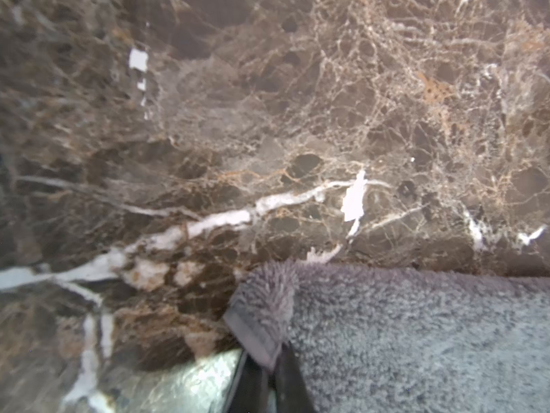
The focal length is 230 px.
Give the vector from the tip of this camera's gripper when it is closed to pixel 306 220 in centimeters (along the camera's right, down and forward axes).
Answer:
(1.7, -4.5, 0.6)

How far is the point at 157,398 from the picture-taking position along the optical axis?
0.290 ft

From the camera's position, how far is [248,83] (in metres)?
0.087

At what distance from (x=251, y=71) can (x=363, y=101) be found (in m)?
0.051

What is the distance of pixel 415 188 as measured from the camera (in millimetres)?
117

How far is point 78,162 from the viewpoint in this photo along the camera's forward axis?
0.073 m

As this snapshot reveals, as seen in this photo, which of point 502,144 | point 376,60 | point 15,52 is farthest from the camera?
point 502,144

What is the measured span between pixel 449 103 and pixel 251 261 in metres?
0.122

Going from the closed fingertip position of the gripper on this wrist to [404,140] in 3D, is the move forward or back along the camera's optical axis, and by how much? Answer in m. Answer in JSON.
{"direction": "forward", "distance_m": 0.018}

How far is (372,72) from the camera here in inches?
4.05

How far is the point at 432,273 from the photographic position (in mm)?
125

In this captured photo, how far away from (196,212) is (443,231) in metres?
0.127

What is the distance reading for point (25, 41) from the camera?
66 mm

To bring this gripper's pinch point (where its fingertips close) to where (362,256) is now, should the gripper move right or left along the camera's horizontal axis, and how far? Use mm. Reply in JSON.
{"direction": "right", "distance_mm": 45}

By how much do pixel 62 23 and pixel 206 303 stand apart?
0.098 meters

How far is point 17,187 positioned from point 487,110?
20.6 cm

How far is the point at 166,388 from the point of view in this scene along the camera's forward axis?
0.293 feet

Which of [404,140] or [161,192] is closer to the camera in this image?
[161,192]

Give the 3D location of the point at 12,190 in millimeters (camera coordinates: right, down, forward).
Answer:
(-81, -5, 68)

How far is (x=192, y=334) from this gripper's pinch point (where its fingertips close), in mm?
30

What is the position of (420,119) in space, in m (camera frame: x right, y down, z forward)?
(0.070, -0.039, 0.114)

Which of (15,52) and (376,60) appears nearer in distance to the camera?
(15,52)

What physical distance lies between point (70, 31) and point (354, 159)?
4.29 inches

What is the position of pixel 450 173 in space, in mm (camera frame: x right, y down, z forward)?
(92, -16, 124)

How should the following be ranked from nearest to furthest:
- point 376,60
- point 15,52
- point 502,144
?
point 15,52, point 376,60, point 502,144

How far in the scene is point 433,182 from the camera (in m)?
0.121

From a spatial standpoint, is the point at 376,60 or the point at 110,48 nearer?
the point at 110,48
